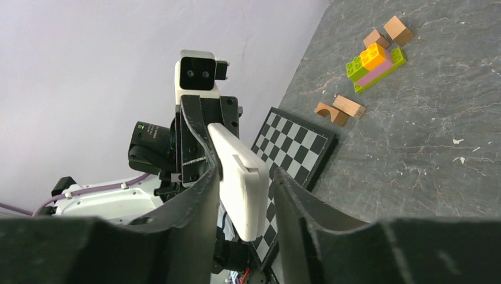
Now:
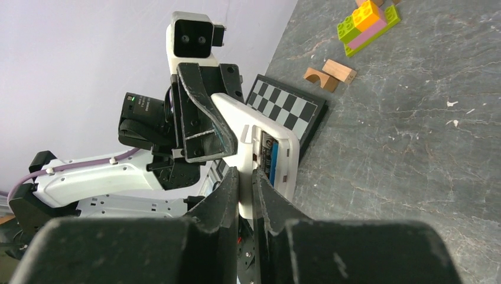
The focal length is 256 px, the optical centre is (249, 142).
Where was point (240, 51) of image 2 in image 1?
[255, 85]
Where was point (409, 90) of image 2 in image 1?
[415, 127]
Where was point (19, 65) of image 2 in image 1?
[55, 94]
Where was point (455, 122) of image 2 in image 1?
[462, 159]
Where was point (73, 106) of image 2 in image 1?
[97, 131]
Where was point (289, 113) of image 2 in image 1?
[300, 145]
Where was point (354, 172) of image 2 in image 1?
[363, 206]
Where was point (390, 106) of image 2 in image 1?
[398, 141]
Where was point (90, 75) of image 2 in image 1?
[115, 104]
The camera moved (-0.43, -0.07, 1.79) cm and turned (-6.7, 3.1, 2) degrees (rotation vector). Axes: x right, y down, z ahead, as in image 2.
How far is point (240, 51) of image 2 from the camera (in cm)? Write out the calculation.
Match in image 1: (255, 85)
Lens distortion: small
Corrected for the turn = (255, 85) rotated by (6.7, -3.1, -2) degrees = (239, 53)
Disparity in y = 53 - 51 = 2 px, too small to triangulate
Estimated depth ≈ 76.4 cm
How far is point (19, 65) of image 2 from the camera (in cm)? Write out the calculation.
Match in image 1: (55, 94)
Lens distortion: small
Corrected for the turn = (55, 94) rotated by (6.7, -3.1, -2) degrees = (24, 67)
Disparity in x = 24 - 19 = 5 px, too small to triangulate
Estimated depth ≈ 59.3 cm
